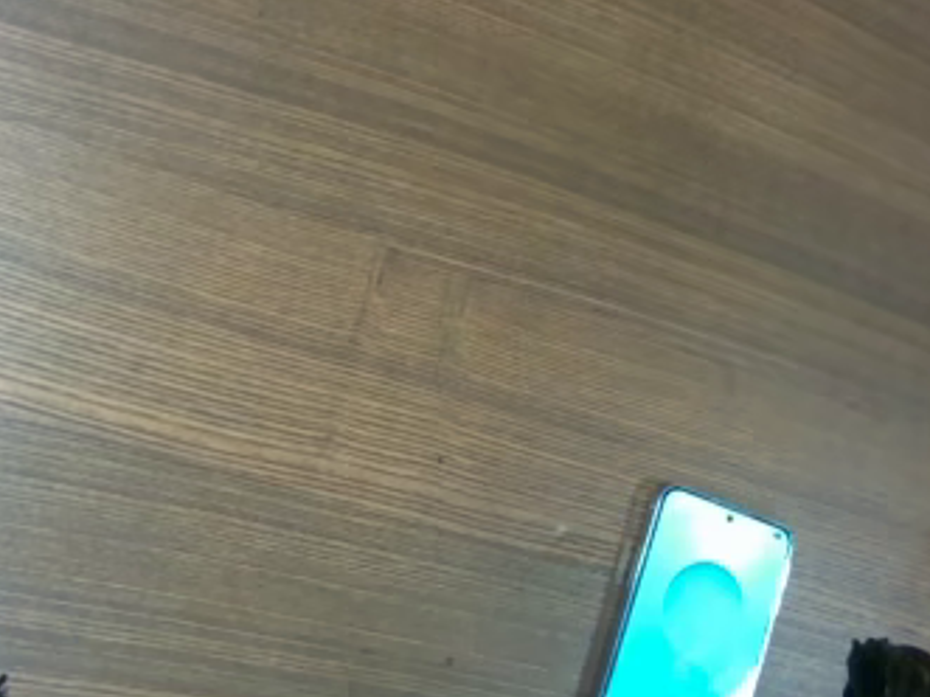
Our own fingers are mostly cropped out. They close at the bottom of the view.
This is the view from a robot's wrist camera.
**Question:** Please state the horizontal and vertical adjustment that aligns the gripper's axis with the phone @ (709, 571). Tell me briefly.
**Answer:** You'd move 11.6 centimeters right and 18.0 centimeters down.

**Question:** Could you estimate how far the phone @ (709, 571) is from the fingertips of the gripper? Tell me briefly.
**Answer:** Around 32.4 centimeters to the phone.

